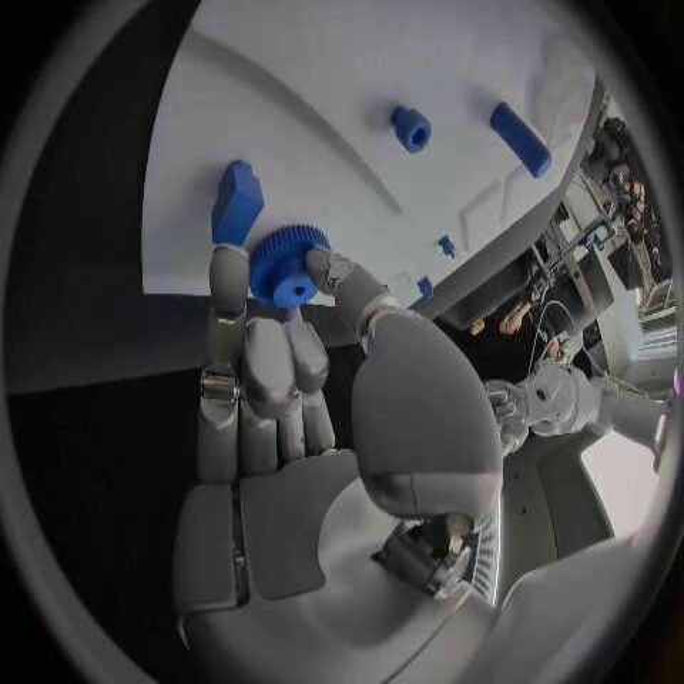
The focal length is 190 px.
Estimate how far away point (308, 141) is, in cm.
6.3
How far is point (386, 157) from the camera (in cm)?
7.5
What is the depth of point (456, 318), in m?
1.158
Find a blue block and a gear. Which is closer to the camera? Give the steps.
Blue block: at (238, 200), depth ≈ 5.1 cm
Gear: at (291, 265), depth ≈ 11.7 cm
Compare the depths: 5.1 < 11.7
Closer to the camera: blue block
